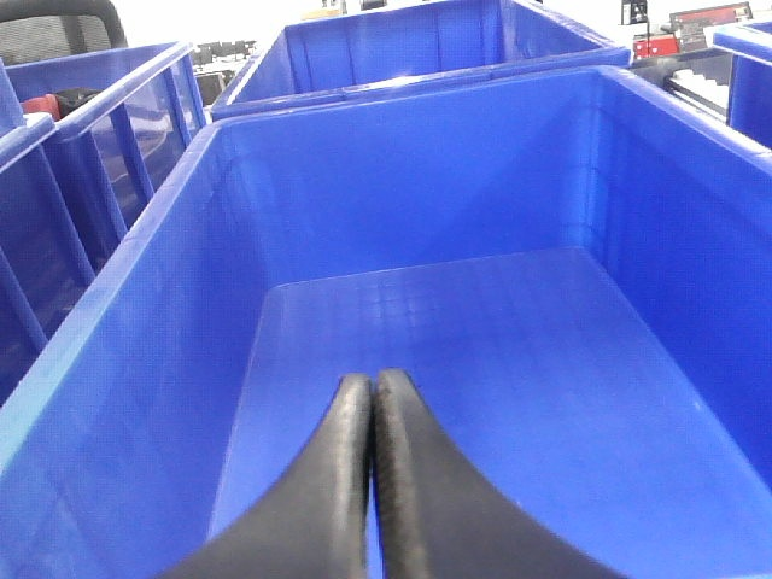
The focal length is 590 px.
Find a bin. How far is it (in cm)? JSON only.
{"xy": [422, 47], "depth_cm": 90.6}
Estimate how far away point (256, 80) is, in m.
0.666
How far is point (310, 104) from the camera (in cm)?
49.2
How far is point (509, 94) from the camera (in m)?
0.471
